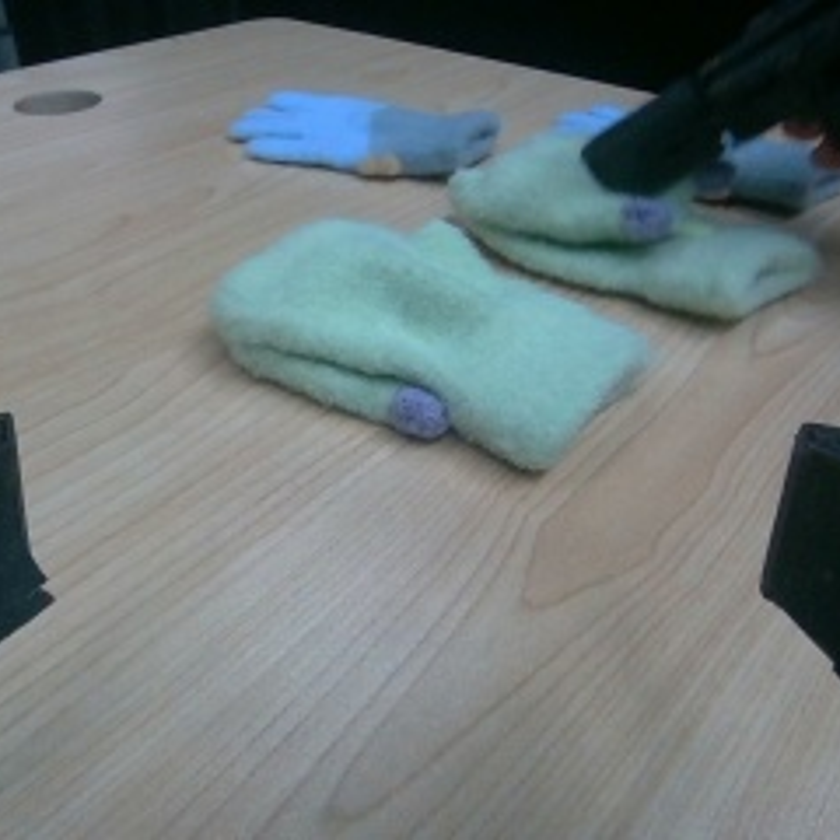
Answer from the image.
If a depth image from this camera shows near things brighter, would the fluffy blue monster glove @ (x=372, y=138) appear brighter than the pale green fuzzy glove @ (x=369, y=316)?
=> no
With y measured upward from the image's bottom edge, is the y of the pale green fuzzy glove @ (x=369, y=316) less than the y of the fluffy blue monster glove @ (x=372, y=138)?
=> yes
